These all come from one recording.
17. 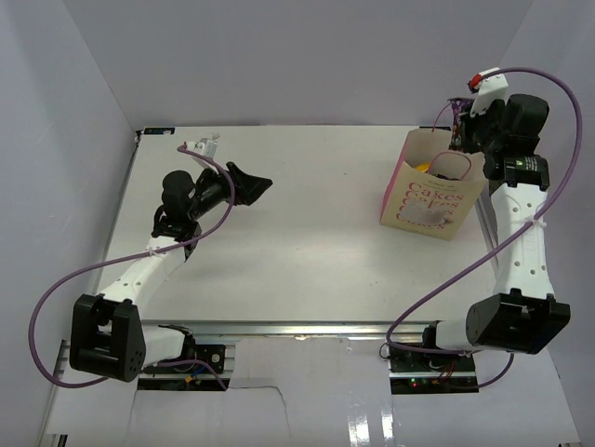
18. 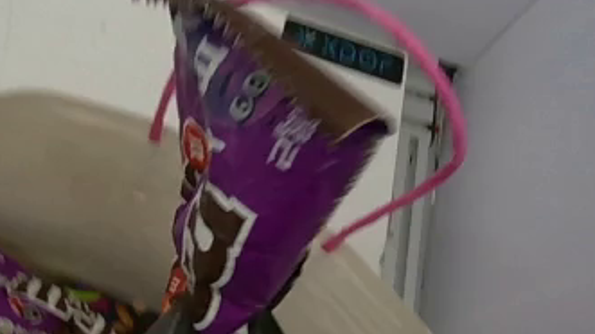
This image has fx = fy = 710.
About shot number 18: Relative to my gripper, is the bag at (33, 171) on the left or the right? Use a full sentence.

For alignment with the bag at (33, 171), the direction of travel is left.

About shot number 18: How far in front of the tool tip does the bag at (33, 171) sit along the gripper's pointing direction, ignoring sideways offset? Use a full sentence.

The forward distance from the fingertips along the tool axis to the bag at (33, 171) is 11.4 cm.

